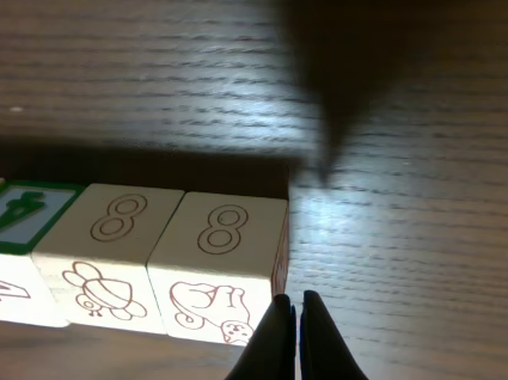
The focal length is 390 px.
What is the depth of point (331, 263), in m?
0.123
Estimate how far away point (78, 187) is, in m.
0.111
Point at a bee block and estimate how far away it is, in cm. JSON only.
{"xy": [92, 253], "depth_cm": 9.1}
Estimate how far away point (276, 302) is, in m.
0.084
